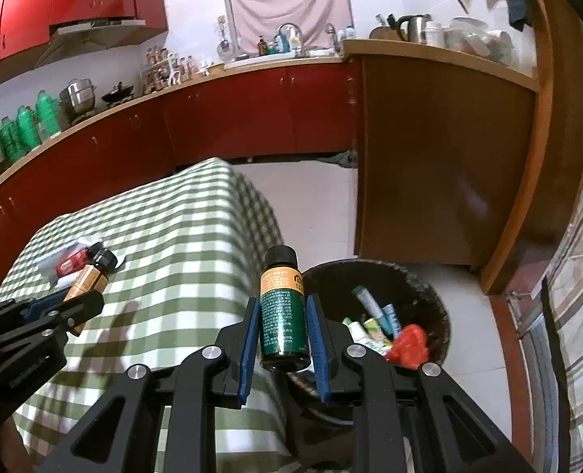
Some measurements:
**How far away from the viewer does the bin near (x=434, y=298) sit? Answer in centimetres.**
28.1 cm.

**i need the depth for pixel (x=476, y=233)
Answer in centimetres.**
68.3 cm.

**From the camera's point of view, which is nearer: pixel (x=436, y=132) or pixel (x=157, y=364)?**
Pixel (x=157, y=364).

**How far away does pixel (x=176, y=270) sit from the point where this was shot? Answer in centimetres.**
19.7 cm.

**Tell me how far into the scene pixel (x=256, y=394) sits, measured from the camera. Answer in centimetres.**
13.2 cm.

